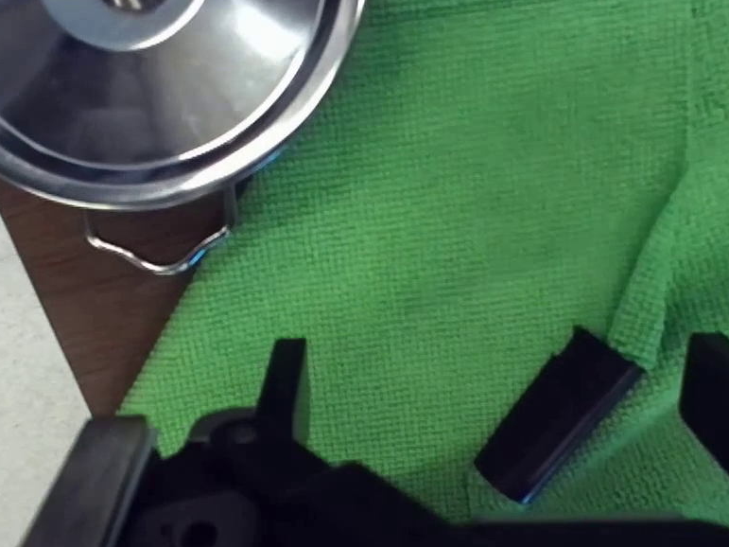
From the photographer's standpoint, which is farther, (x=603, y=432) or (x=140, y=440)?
(x=603, y=432)

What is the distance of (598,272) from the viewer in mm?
179

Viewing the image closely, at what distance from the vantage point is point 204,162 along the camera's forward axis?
0.155 m

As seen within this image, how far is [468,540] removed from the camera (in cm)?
8.1

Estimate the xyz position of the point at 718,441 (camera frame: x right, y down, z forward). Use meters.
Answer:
(0.074, 0.035, 0.143)

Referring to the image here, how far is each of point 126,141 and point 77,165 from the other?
1.2 centimetres

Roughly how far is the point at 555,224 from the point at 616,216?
0.051ft

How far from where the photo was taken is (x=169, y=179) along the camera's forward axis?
15.6cm

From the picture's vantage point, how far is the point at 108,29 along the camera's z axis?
0.154m

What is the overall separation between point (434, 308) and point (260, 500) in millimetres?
98

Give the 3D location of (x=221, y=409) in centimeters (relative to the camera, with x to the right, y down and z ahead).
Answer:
(-3.8, 3.7, 18.8)

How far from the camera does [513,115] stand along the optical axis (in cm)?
18.1

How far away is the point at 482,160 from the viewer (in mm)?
183

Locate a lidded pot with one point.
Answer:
(127,86)

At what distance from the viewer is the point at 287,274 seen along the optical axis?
0.625 ft

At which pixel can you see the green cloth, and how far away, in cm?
(486,182), 18.4 cm

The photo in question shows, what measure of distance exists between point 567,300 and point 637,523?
9.2 cm

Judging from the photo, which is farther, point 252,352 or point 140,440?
point 252,352
